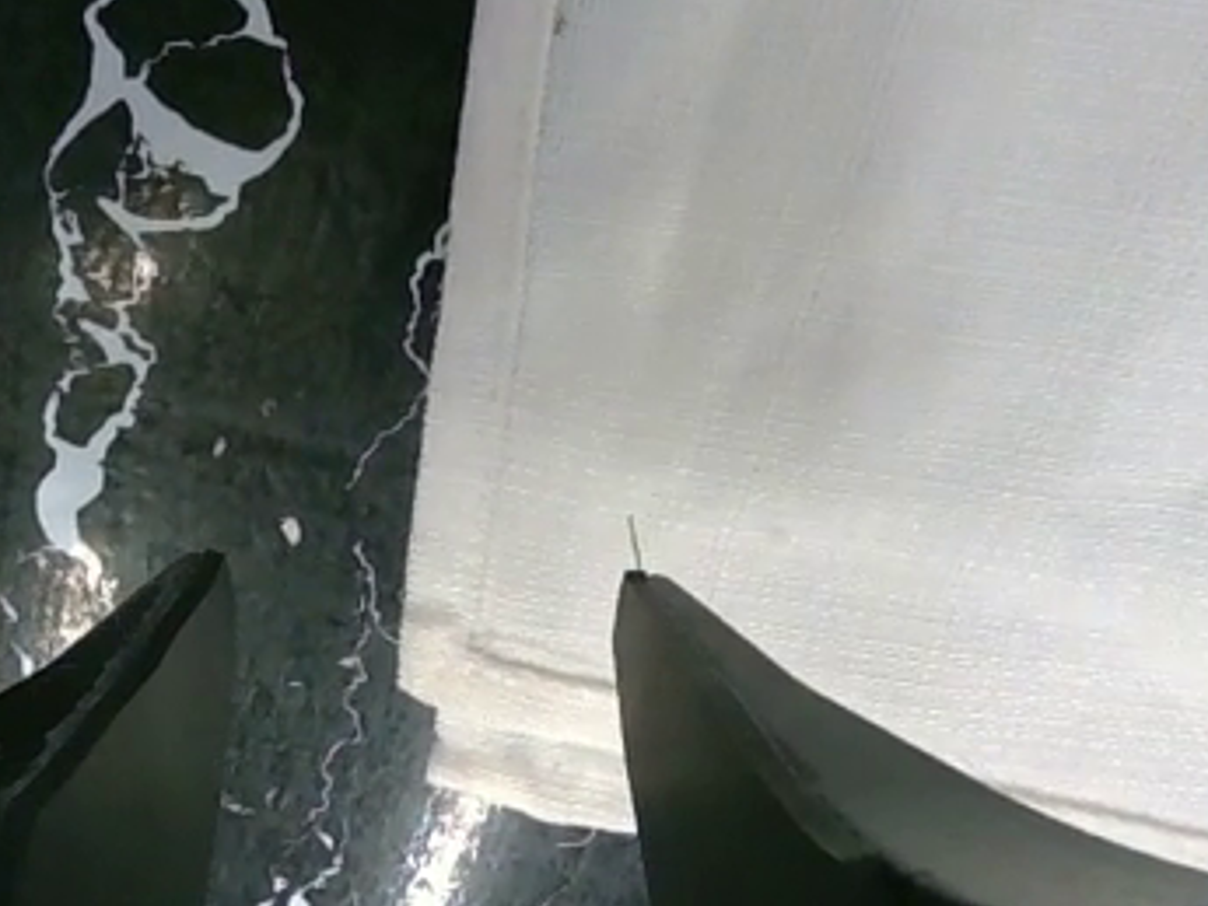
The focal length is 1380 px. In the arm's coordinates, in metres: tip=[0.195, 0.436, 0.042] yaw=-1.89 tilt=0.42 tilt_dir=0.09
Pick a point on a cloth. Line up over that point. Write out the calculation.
Cloth: pixel (992, 197)
Where the gripper would land: (455, 470)
Offset right in the image: about 0.060 m
Offset up in the image: about 0.040 m
Image right, in the arm's axes = (cos(yaw), sin(yaw)) = (cos(-1.89), sin(-1.89)) = (-0.314, -0.949)
Image up, in the arm's axes = (-sin(yaw), cos(yaw)) = (0.949, -0.314)
Move = offset right * image right + offset up * image up = 0.060 * (-0.314, -0.949) + 0.040 * (0.949, -0.314) = (0.019, -0.069) m
Goal = tip + move = (0.195, 0.436) + (0.019, -0.069) = (0.214, 0.367) m
Length of the move = sqrt(0.019^2 + (-0.069)^2) = 0.072 m
Lined up to begin with (within 0.02 m)? 0.072 >= 0.02, so no
